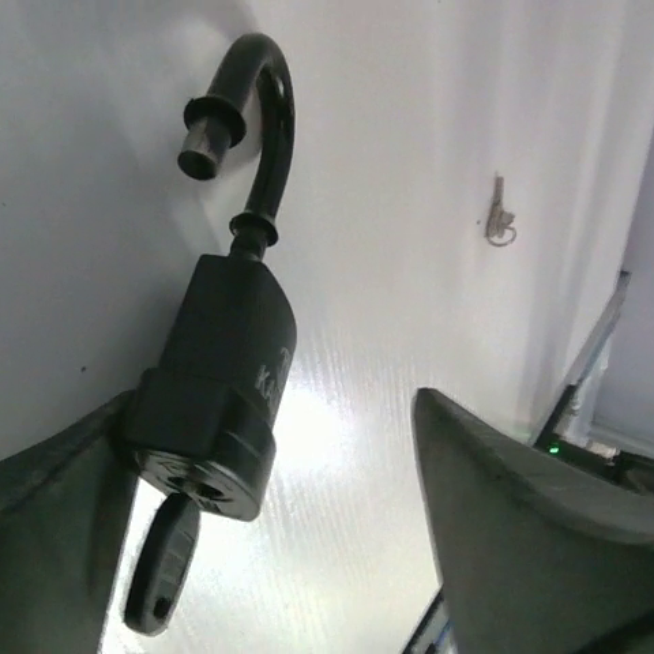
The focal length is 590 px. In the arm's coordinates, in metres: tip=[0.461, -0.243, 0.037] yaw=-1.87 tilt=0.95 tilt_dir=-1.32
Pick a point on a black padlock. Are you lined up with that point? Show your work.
Black padlock: pixel (228, 368)
Where the gripper would land if it went straight down: (198, 362)
Error right in the image ~ -0.023 m, after correcting for the viewing angle (in raw pixels, the point is right of the landing spot)
Error up in the image ~ 0.021 m
Image right, in the arm's axes = (cos(yaw), sin(yaw)) = (cos(-1.87), sin(-1.87)) = (-0.295, -0.956)
Image up, in the arm's axes = (-sin(yaw), cos(yaw)) = (0.956, -0.295)
Move = error right * image right + error up * image up = -0.023 * (-0.295, -0.956) + 0.021 * (0.956, -0.295) = (0.027, 0.016) m
Goal = tip + move = (0.461, -0.243) + (0.027, 0.016) = (0.488, -0.227) m
Distance to move = sqrt(0.027**2 + 0.016**2) = 0.031 m
Lined up (within 0.02 m)? 0.031 >= 0.02, so no
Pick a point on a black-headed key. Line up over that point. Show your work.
Black-headed key: pixel (160, 579)
Where the gripper would land if it went straight down: (198, 362)
Error right in the image ~ -0.046 m
Error up in the image ~ -0.021 m
Image right, in the arm's axes = (cos(yaw), sin(yaw)) = (cos(-1.87), sin(-1.87)) = (-0.295, -0.956)
Image up, in the arm's axes = (-sin(yaw), cos(yaw)) = (0.956, -0.295)
Move = error right * image right + error up * image up = -0.046 * (-0.295, -0.956) + (-0.021) * (0.956, -0.295) = (-0.007, 0.050) m
Goal = tip + move = (0.461, -0.243) + (-0.007, 0.050) = (0.454, -0.193) m
Distance to move = sqrt((-0.007)**2 + 0.050**2) = 0.050 m
Lined up before the move (within 0.02 m)? 0.050 >= 0.02, so no
